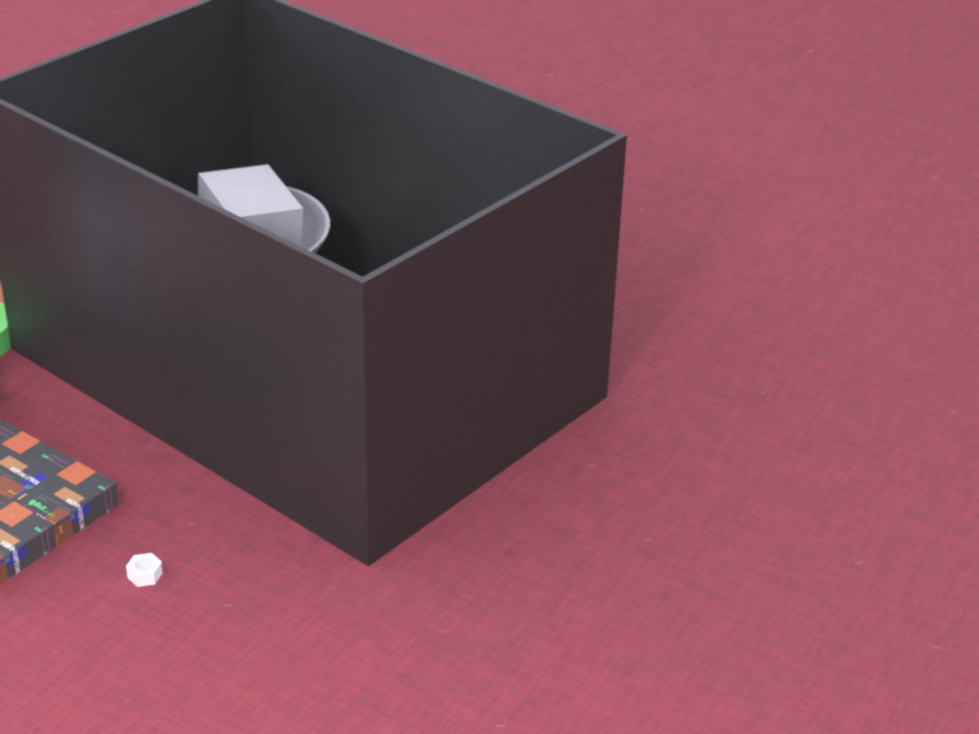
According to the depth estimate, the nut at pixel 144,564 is 1.154 m from the camera.
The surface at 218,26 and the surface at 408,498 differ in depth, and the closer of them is the surface at 408,498.
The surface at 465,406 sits 1.180 m from the camera.
